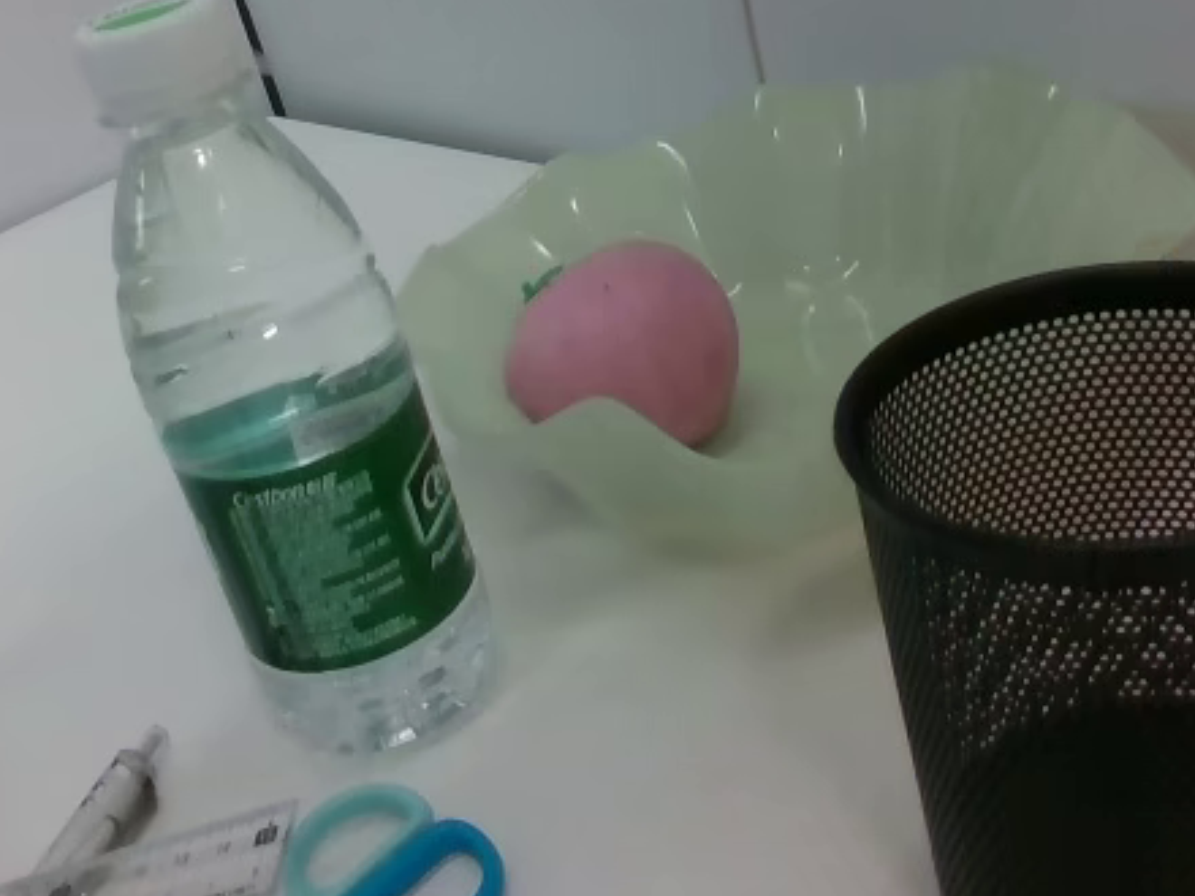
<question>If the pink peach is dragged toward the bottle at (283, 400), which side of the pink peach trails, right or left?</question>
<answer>Right.</answer>
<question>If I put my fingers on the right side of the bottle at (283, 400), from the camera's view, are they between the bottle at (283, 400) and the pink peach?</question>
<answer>Yes.</answer>
